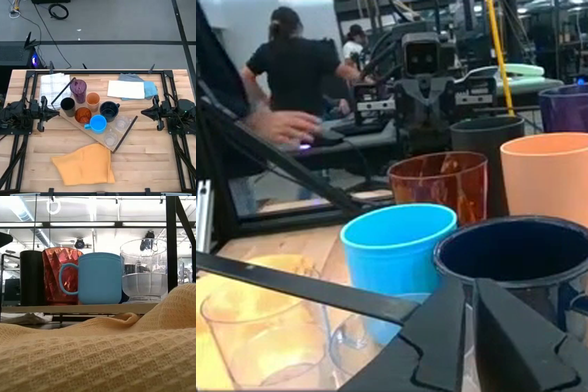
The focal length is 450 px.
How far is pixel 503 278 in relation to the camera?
0.32m

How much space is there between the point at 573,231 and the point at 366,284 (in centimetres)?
14.2

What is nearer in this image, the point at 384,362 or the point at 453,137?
the point at 384,362

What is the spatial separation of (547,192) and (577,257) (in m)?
0.06

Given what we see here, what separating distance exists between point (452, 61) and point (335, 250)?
0.31 meters

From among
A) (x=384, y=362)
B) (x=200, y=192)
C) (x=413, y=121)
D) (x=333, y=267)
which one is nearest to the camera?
(x=384, y=362)

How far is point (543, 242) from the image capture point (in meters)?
0.30

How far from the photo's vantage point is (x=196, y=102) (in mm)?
739

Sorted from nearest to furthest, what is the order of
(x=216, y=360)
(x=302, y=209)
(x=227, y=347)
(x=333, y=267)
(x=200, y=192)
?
(x=227, y=347)
(x=216, y=360)
(x=333, y=267)
(x=200, y=192)
(x=302, y=209)

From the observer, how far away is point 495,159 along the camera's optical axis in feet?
1.44

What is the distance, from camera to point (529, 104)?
117.0cm

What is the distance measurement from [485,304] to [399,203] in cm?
31.0

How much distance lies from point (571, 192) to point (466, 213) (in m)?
0.10

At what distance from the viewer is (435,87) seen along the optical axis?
561 millimetres

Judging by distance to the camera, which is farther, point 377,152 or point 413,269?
point 377,152

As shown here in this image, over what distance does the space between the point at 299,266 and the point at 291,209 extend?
11.07 inches

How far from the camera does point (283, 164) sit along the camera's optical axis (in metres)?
0.76

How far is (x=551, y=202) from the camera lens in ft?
1.04

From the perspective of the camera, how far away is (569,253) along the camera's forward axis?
0.930 ft

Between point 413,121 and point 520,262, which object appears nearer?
point 520,262

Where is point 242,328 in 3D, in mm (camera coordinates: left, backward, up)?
(85, -263, -77)

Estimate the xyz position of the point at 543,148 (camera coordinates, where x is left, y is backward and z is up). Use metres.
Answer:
(-0.127, -0.370, 0.040)

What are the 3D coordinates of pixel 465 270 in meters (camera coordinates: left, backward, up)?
(-0.052, -0.311, -0.052)
